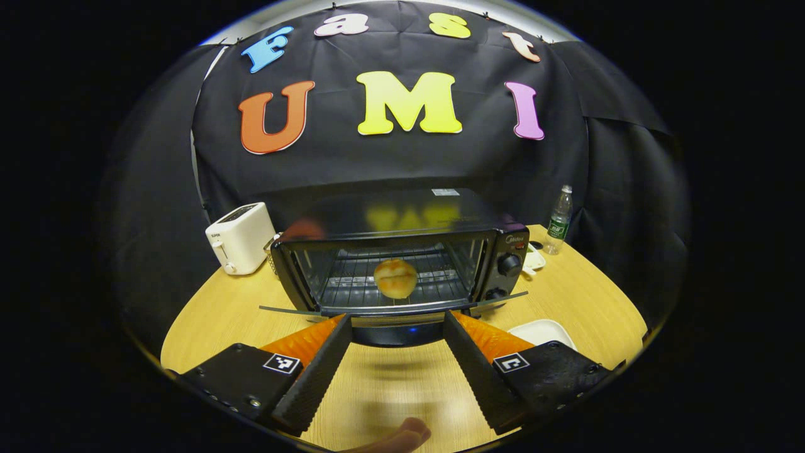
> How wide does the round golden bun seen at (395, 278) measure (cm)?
That'd be about 6.7 cm.
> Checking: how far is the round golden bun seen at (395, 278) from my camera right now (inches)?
The camera is 11.1 in from the round golden bun seen at (395, 278).
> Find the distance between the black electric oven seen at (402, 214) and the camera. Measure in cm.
Roughly 26.5 cm from the viewpoint.
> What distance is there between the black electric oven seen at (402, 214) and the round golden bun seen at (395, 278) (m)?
I'd say 0.105 m.
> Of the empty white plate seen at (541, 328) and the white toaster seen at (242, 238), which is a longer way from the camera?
The white toaster, it's more distant.
